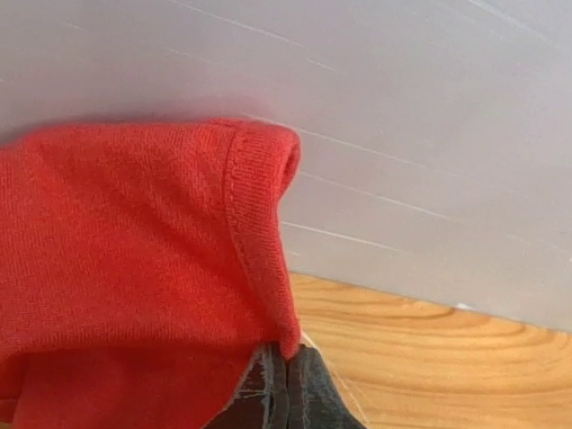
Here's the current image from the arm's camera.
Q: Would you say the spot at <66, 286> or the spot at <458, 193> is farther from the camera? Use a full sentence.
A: Ranking the spot at <66, 286> and the spot at <458, 193> by depth, the farther comes out as the spot at <458, 193>.
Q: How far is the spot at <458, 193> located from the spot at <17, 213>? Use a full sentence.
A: A string stretched from the spot at <458, 193> to the spot at <17, 213> would measure 10.3 cm.
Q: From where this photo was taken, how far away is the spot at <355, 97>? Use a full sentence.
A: The estimated depth of the spot at <355, 97> from the camera is 14.6 cm.
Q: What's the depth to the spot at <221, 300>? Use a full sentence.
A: From where the picture was taken, the spot at <221, 300> is about 14.6 cm away.
